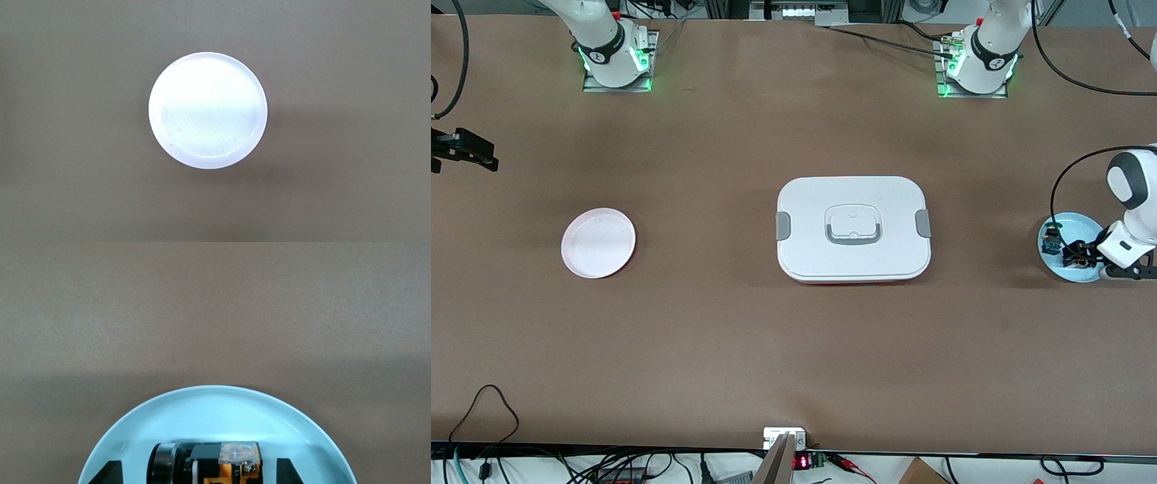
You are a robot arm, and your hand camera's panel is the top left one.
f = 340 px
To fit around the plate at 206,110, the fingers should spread 19 cm.
